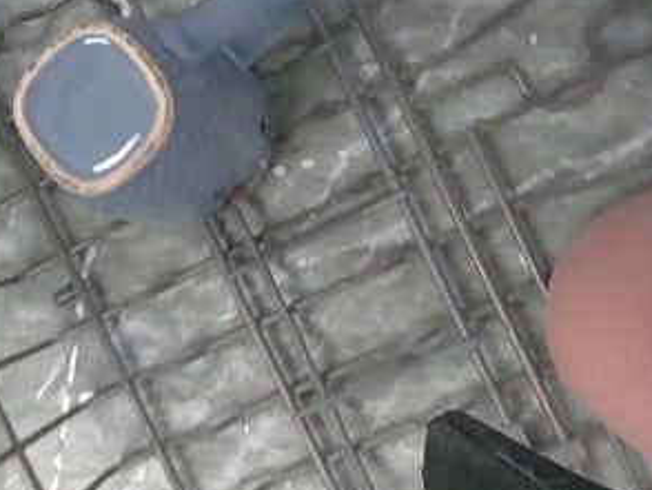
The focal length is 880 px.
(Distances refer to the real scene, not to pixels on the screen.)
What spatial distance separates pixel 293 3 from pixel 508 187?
10.3cm

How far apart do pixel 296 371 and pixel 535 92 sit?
0.13 meters

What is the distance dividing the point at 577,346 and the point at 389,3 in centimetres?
13.6

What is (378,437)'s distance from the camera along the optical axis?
0.33 metres

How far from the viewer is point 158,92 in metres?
0.23

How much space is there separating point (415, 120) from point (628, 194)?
7.6 cm

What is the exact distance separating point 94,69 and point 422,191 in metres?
0.14

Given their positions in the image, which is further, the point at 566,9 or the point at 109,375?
the point at 109,375

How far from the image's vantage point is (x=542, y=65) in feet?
1.04

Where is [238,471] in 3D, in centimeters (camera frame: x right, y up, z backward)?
(-3.5, -9.0, -34.2)

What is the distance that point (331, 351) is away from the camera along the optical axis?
1.094ft

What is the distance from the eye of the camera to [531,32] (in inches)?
12.45

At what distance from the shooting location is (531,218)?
32.1 centimetres

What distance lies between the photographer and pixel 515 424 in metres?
0.33

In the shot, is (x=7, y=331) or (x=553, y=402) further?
(x=7, y=331)

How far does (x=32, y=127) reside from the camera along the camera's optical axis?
0.24 meters

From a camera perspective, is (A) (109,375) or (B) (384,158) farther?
(A) (109,375)

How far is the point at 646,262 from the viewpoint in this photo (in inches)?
9.57

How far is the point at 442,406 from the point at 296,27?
0.15 metres

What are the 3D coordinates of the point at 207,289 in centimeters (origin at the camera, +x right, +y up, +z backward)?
(-4.7, -1.7, -33.7)

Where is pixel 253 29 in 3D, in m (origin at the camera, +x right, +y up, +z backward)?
(-0.023, 0.067, -0.280)
